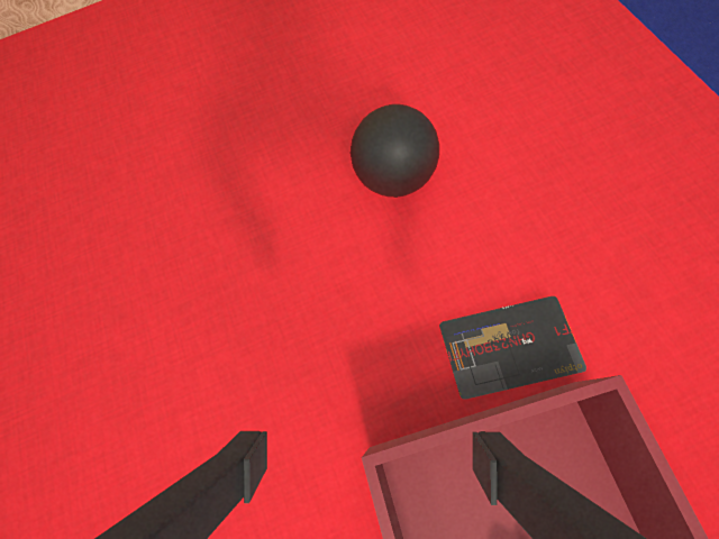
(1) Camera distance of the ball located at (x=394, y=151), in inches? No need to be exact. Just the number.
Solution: 10
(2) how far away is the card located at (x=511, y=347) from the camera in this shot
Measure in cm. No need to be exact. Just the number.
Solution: 26
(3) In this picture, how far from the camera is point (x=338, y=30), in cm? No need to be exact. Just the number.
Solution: 38
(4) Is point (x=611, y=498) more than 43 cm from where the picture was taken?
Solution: no
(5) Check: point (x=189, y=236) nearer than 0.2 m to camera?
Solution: no
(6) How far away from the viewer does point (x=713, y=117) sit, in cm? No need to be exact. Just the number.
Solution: 31
